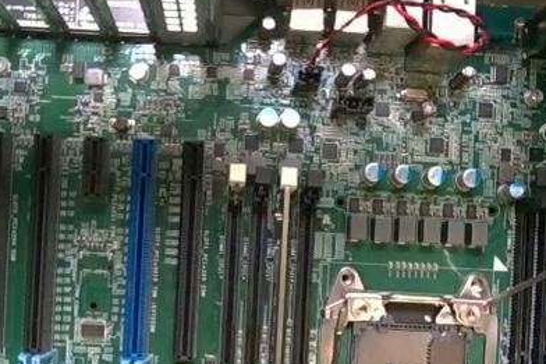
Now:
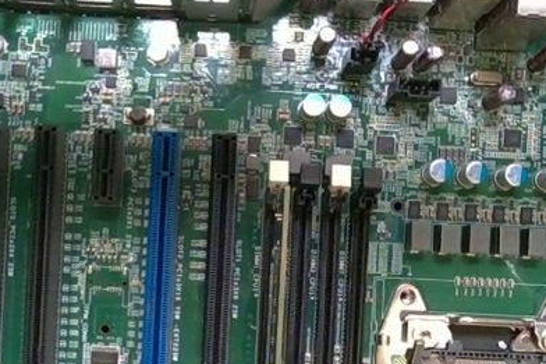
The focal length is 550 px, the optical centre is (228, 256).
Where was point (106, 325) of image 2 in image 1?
[94, 302]
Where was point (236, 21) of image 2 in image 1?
[204, 46]
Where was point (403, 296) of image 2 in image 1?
[344, 277]
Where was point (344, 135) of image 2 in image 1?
[295, 143]
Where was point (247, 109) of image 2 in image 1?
[213, 120]
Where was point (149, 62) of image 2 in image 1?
[131, 80]
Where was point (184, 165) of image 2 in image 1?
[160, 167]
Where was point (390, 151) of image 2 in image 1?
[334, 155]
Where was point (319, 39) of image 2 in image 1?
[273, 62]
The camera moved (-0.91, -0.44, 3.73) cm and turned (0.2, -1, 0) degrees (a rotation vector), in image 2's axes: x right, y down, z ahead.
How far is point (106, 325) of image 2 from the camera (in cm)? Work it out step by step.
Match in image 1: (94, 302)
Lens distortion: small
Without the rotation = (94, 302) rotated by (-0.2, 1, 0) degrees = (104, 304)
Disparity in y = 304 − 325 = -21 px
Pixels from centre = 304 − 256 = 48 px
Depth = (focal length × move down − pixels from centre × move ahead) / disparity = (550 × (-0.44) − 48 × 3.73) / (-21) = (-242 − 179.04) / (-21) = -421.04 / (-21) = 20.0 cm
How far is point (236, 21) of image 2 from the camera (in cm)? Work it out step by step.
Match in image 1: (204, 46)
Lens distortion: small
Without the rotation = (204, 46) rotated by (-0.2, 1, 0) degrees = (214, 48)
Disparity in y = 48 − 21 = 27 px
Pixels from centre = 48 − 256 = -208 px
Depth = (focal length × move down − pixels from centre × move ahead) / disparity = (550 × (-0.44) − (-208) × 3.73) / 27 = (-242 − (-775.84)) / 27 = 533.84 / 27 = 19.8 cm
